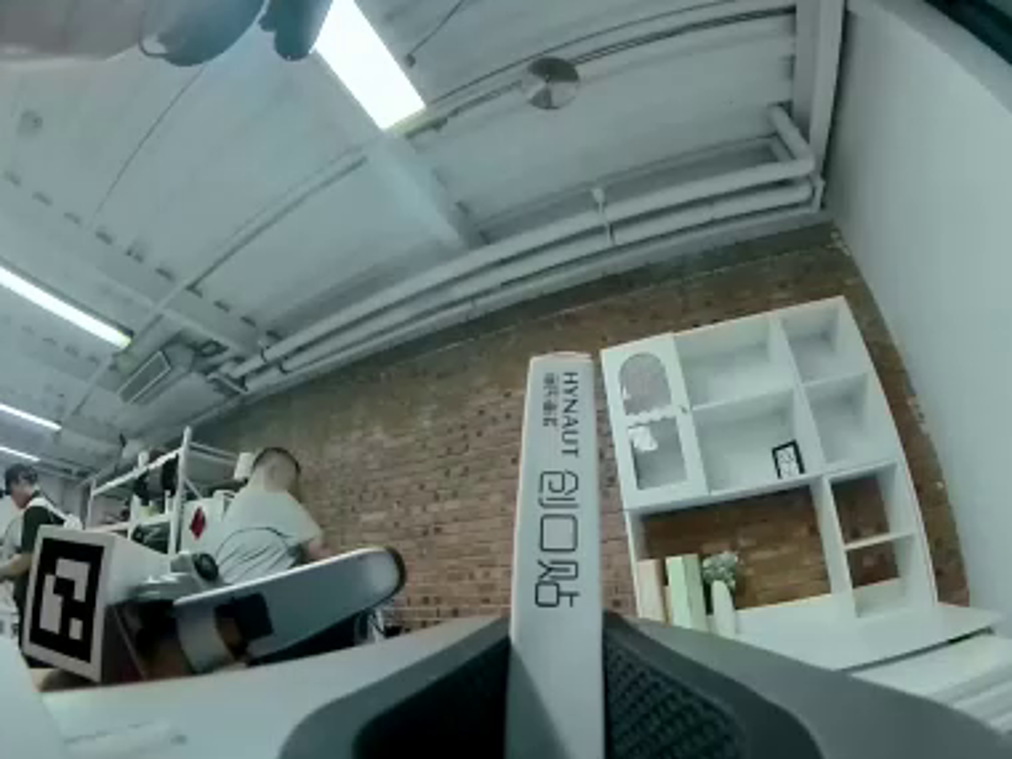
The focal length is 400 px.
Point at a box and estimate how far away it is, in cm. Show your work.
Position in the image: (557, 557)
Edges: (509, 625), (600, 625)
Span in the image = 600 − 509 = 91 px
Physical span ≈ 2.3 cm
Distance from the camera = focal length × physical span ÷ span in the image = 400 × 2.3 ÷ 91 = 10.1 cm
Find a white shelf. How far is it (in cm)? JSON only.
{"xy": [765, 462], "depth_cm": 152.0}
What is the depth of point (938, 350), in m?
1.193
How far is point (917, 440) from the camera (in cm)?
137.8
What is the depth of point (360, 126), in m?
1.302
